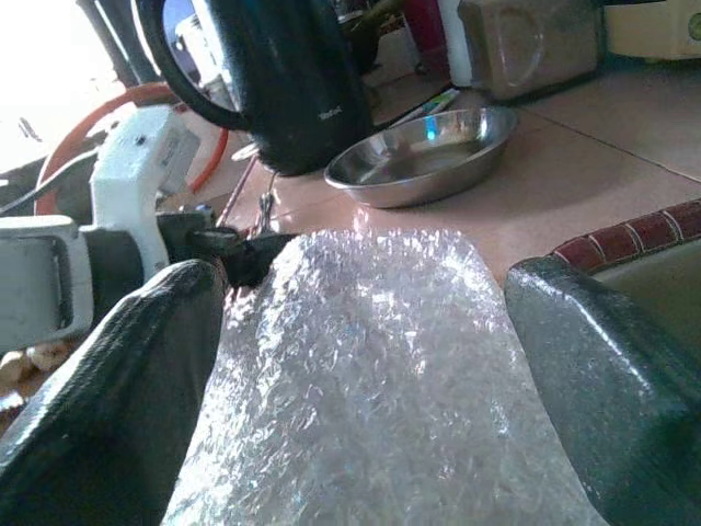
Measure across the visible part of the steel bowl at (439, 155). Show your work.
Physical size ≈ 13.7 cm
Edges: (334, 186), (509, 136)
Apparent size = √((509 - 334)² + (186 - 136)²) = 182 px
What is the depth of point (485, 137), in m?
0.37
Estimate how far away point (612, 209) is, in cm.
24.5
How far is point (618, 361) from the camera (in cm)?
6.2
